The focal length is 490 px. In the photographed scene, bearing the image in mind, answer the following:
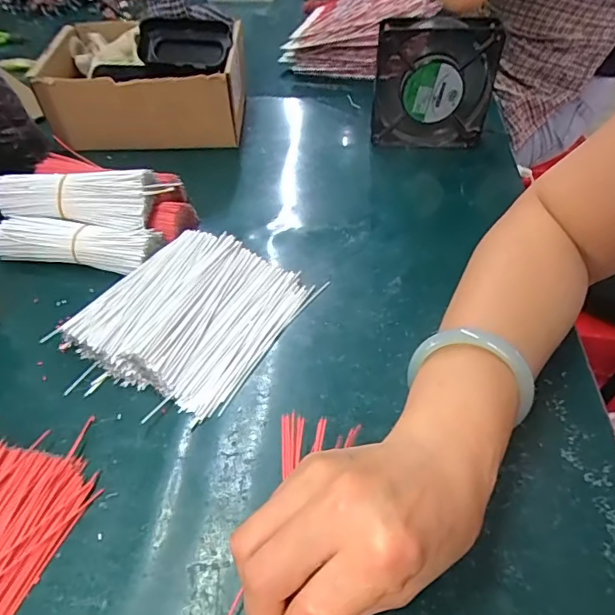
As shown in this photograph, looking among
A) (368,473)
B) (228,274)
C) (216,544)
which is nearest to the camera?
(368,473)

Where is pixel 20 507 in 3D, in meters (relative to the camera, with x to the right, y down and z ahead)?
(-0.160, 0.111, 0.261)

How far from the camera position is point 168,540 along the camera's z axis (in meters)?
0.26

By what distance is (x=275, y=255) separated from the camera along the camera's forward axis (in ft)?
1.41

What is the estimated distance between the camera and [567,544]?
0.26m

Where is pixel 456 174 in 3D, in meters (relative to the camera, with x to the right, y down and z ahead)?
(0.173, -0.154, 0.597)

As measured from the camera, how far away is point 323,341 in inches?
14.47

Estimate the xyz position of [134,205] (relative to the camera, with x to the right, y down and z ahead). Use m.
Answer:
(-0.149, -0.087, 0.423)

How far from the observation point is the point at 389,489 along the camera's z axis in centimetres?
20.2

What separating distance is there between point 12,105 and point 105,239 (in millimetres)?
209

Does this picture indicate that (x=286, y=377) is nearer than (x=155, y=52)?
Yes

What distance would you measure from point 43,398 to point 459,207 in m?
0.50

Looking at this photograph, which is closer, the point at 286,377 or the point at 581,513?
the point at 581,513

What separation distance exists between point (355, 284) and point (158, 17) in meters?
0.41

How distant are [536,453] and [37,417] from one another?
0.32 meters

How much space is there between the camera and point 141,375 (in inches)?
13.12

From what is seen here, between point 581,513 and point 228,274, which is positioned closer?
point 581,513

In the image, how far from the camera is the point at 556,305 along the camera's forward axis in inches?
12.35

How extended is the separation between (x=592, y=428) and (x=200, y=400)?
24.8 centimetres

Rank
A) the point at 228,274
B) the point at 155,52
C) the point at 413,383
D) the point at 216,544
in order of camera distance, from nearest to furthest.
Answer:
the point at 216,544 < the point at 413,383 < the point at 228,274 < the point at 155,52

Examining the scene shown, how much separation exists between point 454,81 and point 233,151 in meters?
0.25

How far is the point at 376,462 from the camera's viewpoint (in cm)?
22.1

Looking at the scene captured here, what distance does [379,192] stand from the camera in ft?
1.74
